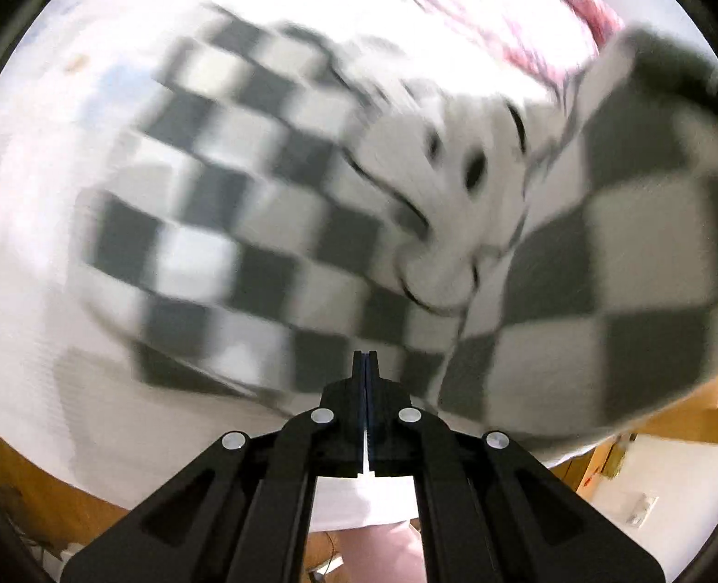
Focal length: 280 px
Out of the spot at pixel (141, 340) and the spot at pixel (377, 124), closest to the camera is the spot at pixel (141, 340).
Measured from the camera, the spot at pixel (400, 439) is seven centimetres away.
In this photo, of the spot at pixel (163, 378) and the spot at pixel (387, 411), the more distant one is the spot at pixel (163, 378).
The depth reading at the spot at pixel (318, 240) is twenty-seven centimetres.
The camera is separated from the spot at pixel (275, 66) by twenty-three centimetres.
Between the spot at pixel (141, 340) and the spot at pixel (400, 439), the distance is twenty-four centimetres.
